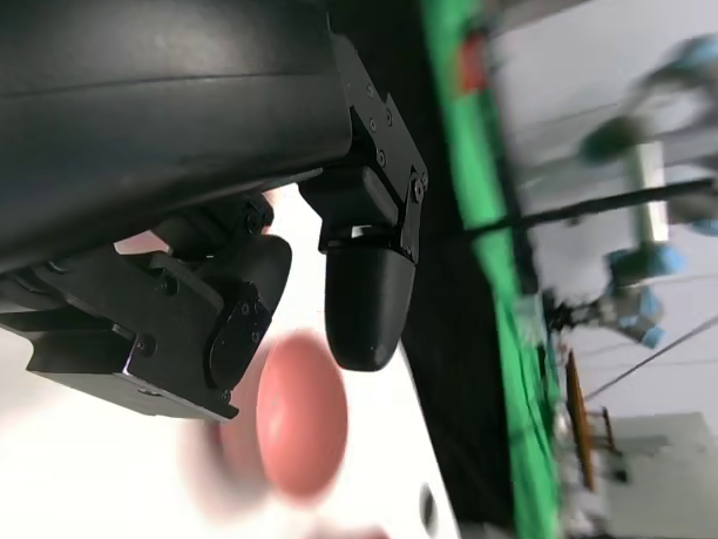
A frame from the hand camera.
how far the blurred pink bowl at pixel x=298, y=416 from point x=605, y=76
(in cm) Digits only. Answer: 168.3
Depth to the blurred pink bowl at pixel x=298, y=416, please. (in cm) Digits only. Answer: 38.0
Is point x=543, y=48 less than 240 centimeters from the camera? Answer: Yep.
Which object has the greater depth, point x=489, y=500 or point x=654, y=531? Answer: point x=654, y=531
